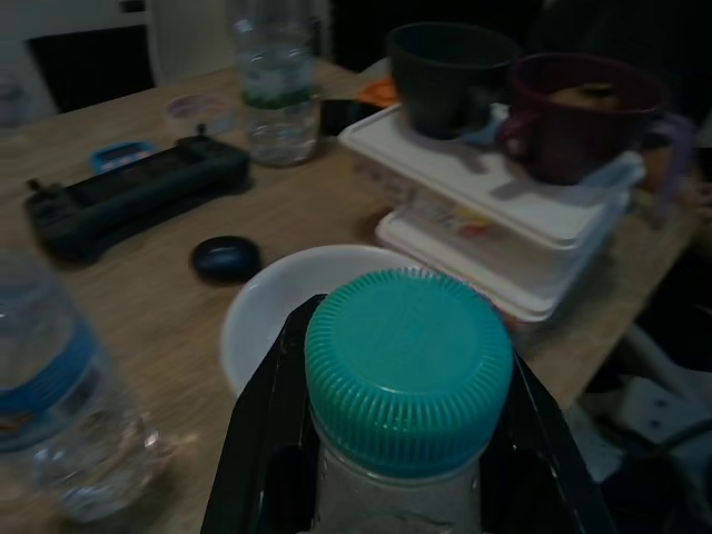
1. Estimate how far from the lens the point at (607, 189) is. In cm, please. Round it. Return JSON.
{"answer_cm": 37}
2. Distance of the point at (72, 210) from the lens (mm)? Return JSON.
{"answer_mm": 431}
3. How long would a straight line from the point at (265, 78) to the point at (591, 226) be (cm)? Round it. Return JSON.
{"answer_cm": 36}
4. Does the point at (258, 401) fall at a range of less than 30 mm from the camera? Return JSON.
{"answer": false}
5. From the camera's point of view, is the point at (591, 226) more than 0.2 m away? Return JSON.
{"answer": true}
